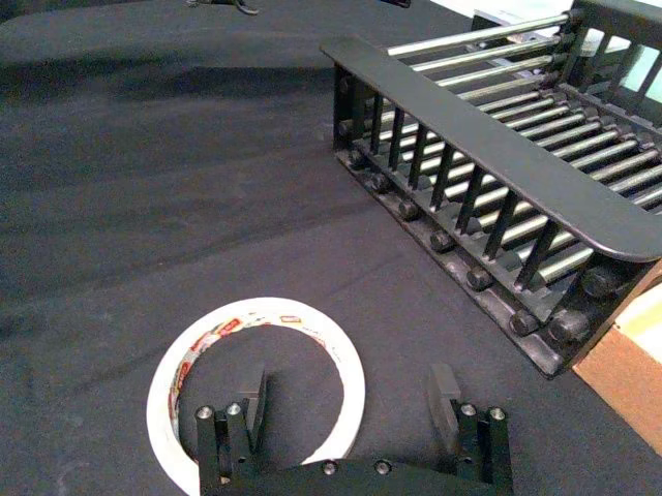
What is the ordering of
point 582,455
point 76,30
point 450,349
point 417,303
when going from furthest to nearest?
point 76,30 → point 417,303 → point 450,349 → point 582,455

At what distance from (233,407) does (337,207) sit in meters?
0.160

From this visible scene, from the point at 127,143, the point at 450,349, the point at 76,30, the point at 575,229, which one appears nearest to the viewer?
the point at 575,229

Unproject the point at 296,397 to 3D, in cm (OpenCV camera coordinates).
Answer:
(-1.7, 6.5, 18.4)

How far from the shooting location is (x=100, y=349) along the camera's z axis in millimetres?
201

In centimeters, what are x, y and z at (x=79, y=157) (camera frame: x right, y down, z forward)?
(-20.5, -7.8, 32.5)

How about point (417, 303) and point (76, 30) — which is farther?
point (76, 30)

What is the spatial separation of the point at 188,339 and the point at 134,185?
159 mm

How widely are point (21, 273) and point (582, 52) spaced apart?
0.462m

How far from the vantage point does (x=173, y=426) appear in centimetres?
16.8

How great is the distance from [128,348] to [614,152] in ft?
1.159

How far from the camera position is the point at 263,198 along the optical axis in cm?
28.6

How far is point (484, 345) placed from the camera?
0.202 meters

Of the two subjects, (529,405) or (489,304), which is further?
(489,304)

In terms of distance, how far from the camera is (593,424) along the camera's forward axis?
175 millimetres

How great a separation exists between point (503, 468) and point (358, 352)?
81mm

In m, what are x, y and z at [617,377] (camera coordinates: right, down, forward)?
(0.121, 0.053, 0.172)

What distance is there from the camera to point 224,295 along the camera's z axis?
0.226 metres

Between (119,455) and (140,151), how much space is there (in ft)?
0.803

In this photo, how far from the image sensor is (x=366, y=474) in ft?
0.382

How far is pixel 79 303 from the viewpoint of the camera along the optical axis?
22.2 cm

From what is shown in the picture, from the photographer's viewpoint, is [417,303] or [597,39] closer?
[417,303]

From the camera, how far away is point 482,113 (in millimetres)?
187
